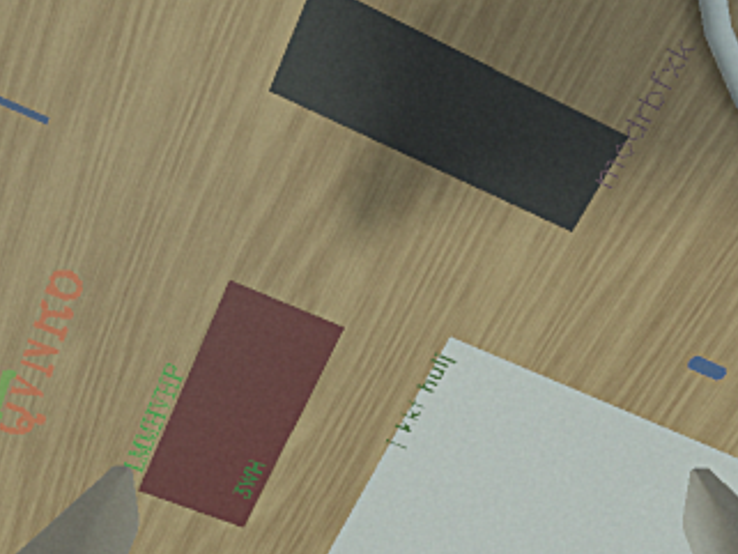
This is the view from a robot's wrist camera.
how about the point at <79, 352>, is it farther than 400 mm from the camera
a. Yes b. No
b
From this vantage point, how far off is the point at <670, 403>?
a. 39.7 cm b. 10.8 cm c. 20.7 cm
c
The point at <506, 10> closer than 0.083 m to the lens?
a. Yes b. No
b
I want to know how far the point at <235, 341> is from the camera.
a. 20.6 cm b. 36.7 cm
a
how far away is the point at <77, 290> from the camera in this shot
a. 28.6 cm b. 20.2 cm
b
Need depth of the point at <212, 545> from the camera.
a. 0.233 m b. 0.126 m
a
